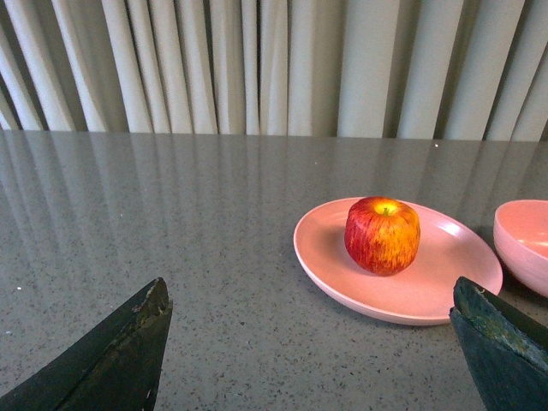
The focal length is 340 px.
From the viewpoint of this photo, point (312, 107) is 0.703 metres away.
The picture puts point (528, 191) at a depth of 0.518 metres.
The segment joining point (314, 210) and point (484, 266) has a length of 0.177 metres.
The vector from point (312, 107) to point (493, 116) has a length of 0.380 metres.
